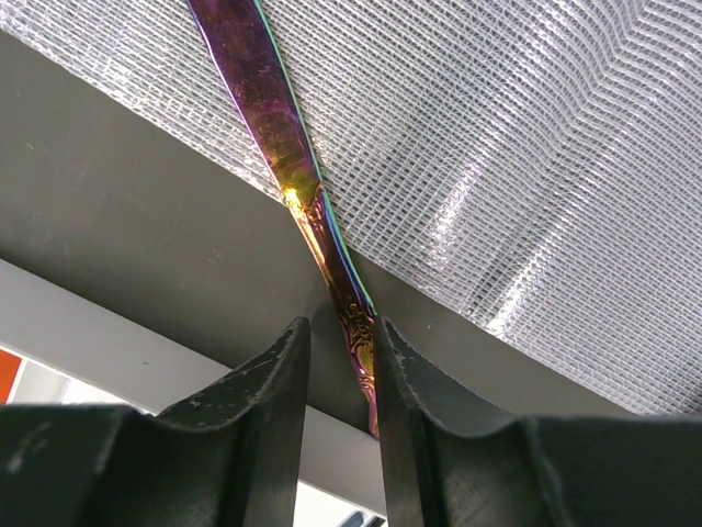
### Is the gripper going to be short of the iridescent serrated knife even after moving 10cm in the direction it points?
no

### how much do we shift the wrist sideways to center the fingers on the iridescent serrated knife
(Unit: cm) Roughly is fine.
left by 3cm

